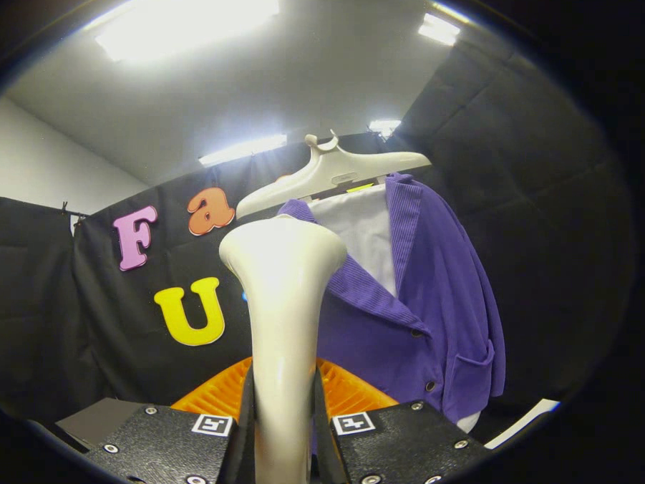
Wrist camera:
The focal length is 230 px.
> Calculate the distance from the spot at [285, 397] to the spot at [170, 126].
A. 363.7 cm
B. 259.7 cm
B.
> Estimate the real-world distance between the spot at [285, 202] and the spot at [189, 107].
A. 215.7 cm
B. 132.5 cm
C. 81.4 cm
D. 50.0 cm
A.
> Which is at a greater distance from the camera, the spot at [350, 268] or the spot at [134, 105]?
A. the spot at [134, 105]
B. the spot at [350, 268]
A.
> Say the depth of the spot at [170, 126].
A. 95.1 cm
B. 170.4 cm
B.
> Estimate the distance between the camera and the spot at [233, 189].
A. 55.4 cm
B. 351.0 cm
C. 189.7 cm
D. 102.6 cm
D.
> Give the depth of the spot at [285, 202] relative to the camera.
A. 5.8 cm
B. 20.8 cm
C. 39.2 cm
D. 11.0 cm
C.
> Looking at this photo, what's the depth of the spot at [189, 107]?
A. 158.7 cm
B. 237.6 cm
A.
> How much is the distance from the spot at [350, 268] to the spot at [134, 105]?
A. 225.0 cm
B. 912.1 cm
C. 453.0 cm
A.
